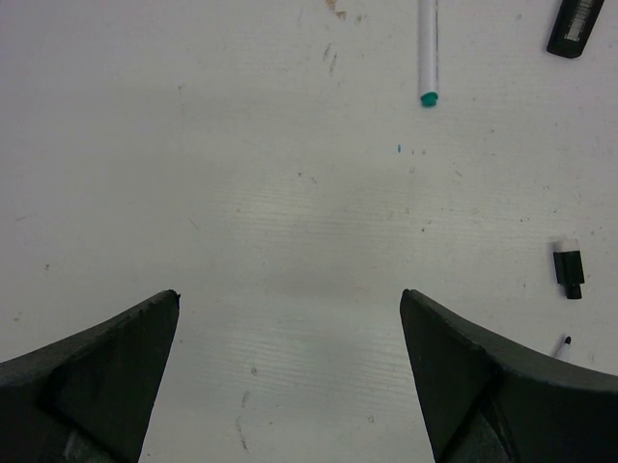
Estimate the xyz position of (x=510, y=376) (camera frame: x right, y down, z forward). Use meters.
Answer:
(0.037, 0.027, 0.071)

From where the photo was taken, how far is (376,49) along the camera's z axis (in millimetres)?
293

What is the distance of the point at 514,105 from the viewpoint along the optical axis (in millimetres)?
278

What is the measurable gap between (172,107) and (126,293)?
0.513 ft

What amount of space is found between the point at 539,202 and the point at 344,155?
14.7cm

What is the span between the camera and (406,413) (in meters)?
0.272

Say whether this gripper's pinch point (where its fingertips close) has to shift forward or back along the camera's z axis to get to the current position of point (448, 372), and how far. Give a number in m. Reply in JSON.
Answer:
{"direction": "back", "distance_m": 0.048}

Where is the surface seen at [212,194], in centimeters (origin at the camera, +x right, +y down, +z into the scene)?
(-8.1, -3.2, 29.9)

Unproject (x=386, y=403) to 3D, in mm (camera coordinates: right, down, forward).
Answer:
(53, 124, 274)

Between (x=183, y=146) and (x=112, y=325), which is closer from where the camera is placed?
(x=112, y=325)

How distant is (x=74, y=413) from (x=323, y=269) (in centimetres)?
21.3

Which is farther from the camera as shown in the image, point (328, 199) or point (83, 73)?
point (83, 73)

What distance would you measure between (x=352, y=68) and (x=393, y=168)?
0.086 meters

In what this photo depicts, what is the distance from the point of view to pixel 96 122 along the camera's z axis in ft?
1.032

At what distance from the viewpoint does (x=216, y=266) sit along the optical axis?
295 millimetres

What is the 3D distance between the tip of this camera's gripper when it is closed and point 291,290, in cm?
14.1

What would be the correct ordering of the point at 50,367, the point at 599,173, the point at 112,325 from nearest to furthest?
the point at 50,367 < the point at 112,325 < the point at 599,173

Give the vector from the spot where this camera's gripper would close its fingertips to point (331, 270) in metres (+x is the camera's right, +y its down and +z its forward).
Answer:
(0.021, 0.003, 0.137)

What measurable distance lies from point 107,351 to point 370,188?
0.223m

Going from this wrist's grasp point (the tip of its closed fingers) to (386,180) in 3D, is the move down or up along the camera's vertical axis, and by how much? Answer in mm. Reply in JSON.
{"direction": "up", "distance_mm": 65}

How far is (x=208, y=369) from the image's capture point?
29.0 centimetres

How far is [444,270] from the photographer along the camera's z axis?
276mm

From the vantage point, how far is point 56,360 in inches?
3.25

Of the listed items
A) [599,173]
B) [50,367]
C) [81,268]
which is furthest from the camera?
[81,268]

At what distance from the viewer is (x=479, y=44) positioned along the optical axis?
28.4cm

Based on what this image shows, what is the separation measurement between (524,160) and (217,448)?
0.316 metres
